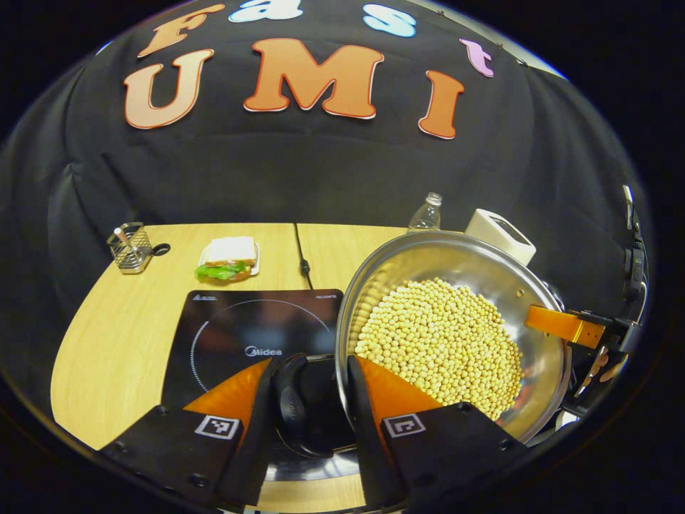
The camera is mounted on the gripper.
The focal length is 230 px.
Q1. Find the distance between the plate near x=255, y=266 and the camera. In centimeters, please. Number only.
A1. 47.2

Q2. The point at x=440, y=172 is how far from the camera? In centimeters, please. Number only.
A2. 65.5

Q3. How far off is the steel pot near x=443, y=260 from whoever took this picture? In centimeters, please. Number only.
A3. 26.6

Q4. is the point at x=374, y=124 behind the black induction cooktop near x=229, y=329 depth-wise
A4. yes

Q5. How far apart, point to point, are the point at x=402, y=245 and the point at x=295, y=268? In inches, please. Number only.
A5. 12.8

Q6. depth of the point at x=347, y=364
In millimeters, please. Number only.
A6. 124

